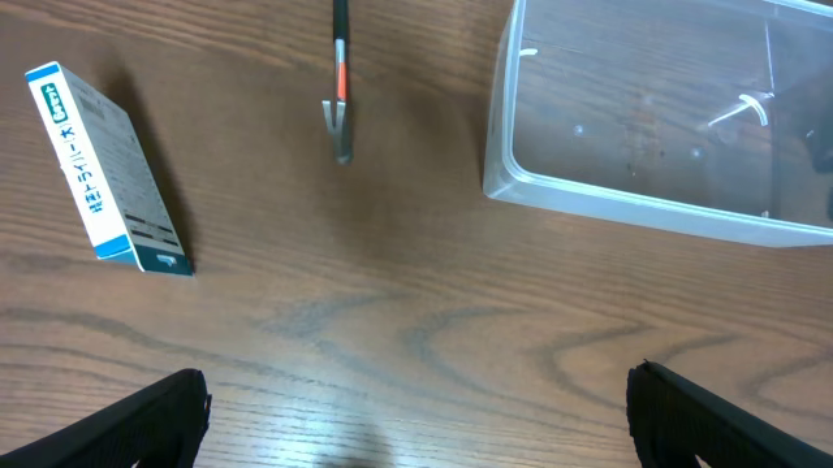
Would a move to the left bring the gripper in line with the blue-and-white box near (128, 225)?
Yep
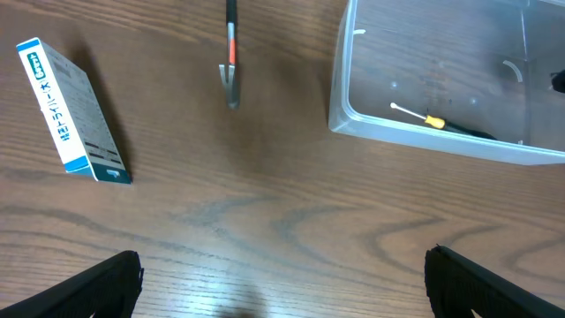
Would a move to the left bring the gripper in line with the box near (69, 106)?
Yep
